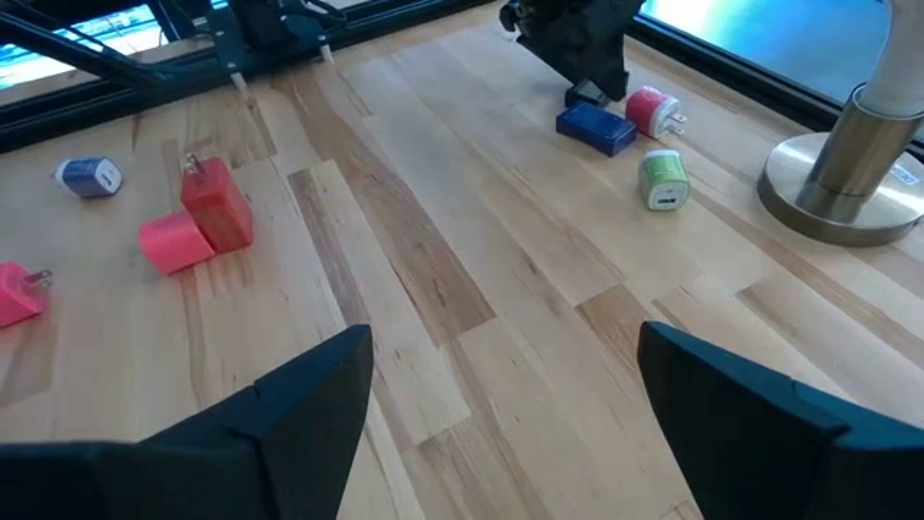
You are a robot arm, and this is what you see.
Query: how do i move the hand so it points straight at the blue block at <585, 122>, left/right and up/down
Round it.
Result: Correction is 0.09 m to the right and 0.02 m up.
Query: how far ahead of the gripper tips is the red block at <212, 200> along its axis
Round it.
Result: Approximately 0.23 m.
Query: Align with the red block at <212, 200>: left or right?
Result: Left, judging by the image.
Query: Distance from the jaw tips to the blue block at <585, 122> along the approach axis? Round it.
Result: Approximately 0.32 m.
